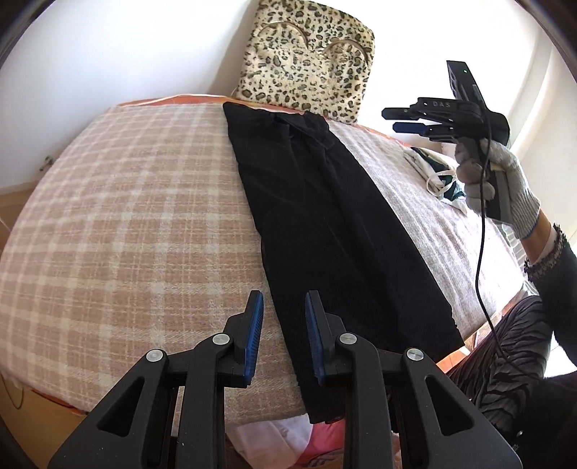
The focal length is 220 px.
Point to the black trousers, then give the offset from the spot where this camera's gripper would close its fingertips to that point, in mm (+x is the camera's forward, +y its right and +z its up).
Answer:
(325, 224), offset (114, 46, 51)

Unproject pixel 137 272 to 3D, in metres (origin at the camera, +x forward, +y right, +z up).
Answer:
(0.160, -0.126, -0.028)

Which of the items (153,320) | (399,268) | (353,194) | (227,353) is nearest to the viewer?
(227,353)

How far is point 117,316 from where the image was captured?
0.132 meters

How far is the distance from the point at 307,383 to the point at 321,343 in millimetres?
89

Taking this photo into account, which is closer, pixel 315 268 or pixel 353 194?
pixel 315 268

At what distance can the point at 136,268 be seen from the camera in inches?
6.36

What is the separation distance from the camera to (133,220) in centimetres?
19.0

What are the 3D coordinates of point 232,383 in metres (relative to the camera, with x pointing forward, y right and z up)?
(0.064, -0.018, -0.050)

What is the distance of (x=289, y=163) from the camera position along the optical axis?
1.001ft

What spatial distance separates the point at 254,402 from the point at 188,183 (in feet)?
0.767

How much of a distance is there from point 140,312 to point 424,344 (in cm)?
26.5

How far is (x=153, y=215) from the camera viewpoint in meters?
0.201

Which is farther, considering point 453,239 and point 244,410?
point 453,239

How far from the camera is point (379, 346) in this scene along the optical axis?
0.554ft

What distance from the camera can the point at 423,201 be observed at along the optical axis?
38.5 centimetres

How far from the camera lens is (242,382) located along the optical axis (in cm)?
6.5

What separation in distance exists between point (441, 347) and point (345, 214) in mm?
198
